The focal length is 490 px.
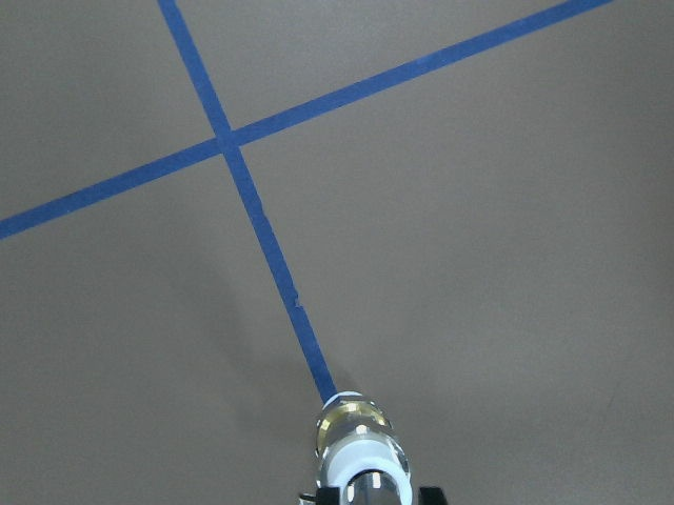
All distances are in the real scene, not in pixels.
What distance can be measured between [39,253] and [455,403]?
25.8 centimetres

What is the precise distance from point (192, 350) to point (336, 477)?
0.402 feet

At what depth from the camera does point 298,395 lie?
28.6 cm

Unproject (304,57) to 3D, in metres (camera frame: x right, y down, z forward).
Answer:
(-0.019, -0.114, 0.287)

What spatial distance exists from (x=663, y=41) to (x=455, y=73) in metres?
0.14

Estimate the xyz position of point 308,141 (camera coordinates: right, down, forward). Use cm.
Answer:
(-1.7, -6.5, 28.7)

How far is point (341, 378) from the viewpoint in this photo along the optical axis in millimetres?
287

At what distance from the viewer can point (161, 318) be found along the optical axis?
0.922 ft

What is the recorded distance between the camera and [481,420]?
292mm

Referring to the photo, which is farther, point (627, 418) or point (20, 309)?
point (627, 418)

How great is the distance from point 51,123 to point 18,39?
5.2 cm

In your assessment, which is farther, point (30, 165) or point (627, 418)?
point (627, 418)

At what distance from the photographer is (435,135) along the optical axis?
0.956 feet

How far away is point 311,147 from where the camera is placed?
287 millimetres

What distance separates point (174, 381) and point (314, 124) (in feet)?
0.56

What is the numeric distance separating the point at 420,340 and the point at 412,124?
12.9 centimetres

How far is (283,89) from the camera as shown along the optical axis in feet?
0.94

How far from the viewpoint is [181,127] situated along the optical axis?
0.28 metres

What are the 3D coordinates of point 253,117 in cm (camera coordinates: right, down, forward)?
(-4.9, -7.8, 28.5)

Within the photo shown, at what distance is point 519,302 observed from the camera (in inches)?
11.57
